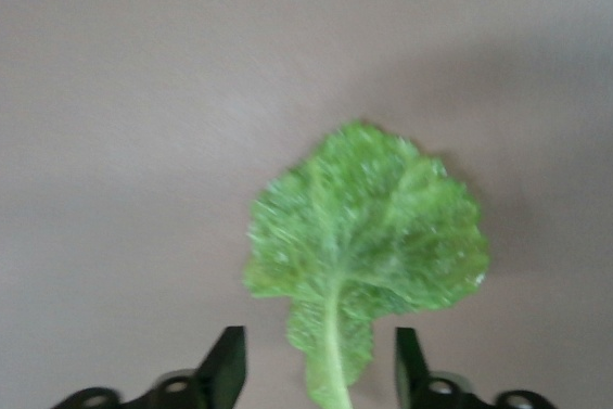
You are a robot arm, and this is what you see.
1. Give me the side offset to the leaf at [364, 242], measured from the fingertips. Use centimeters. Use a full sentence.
The side-to-side move that centers the gripper on the leaf at [364, 242] is 2 cm right.
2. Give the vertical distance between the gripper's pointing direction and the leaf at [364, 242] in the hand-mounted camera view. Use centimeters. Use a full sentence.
For the arm to point straight at the leaf at [364, 242], its up/down shift in the gripper's own frame is 4 cm up.
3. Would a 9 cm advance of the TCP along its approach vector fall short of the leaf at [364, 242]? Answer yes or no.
No.
